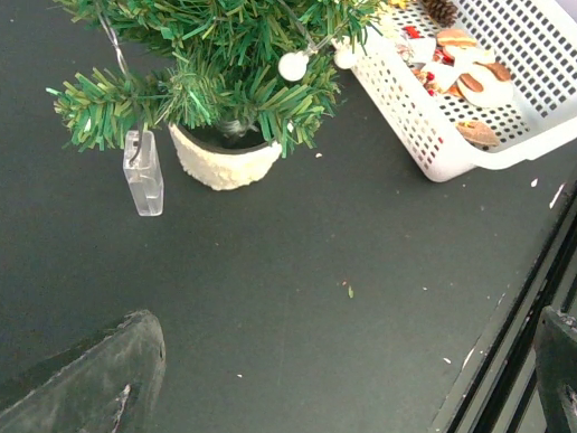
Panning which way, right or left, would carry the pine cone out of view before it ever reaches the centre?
left
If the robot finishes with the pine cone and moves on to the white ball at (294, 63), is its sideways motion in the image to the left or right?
left
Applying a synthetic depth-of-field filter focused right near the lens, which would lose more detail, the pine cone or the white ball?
the pine cone
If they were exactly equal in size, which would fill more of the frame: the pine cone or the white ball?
the white ball
